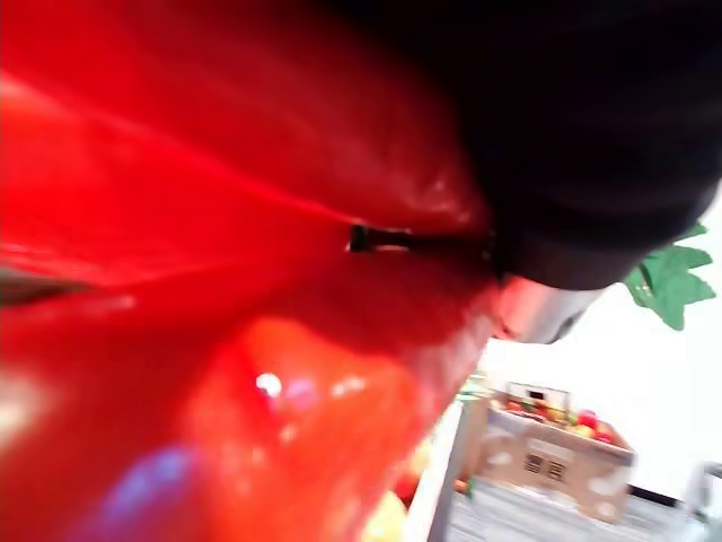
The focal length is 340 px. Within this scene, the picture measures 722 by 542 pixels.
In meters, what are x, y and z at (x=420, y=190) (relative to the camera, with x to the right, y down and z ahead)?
(0.014, -0.026, 0.098)

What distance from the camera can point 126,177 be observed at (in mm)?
80

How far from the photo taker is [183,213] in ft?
0.334

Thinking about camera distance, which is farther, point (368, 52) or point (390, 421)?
point (390, 421)

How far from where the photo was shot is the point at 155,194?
83 millimetres

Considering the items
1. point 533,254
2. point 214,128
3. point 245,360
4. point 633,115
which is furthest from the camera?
point 533,254

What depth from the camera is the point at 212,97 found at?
0.089 m

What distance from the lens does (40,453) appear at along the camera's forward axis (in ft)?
0.108

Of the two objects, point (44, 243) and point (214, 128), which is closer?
point (44, 243)

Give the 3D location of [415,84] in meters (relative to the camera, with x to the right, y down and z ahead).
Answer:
(0.012, -0.051, 0.089)

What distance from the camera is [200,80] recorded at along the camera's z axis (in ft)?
0.258

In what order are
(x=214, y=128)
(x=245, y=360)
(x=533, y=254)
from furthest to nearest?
(x=533, y=254) > (x=214, y=128) > (x=245, y=360)

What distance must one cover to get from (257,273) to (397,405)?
0.195 feet

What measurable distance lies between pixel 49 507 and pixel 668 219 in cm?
13.7

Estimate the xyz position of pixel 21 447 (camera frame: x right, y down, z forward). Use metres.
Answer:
(-0.035, 0.017, 0.033)

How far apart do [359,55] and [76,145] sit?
6.3 centimetres

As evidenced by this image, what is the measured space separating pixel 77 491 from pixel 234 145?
0.095 m

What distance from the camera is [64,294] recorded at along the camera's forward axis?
0.068 m

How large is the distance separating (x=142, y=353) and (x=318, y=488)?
0.317 feet

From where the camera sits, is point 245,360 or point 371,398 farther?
point 371,398

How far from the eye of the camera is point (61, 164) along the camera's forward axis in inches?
2.89

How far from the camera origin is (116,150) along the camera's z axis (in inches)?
2.83
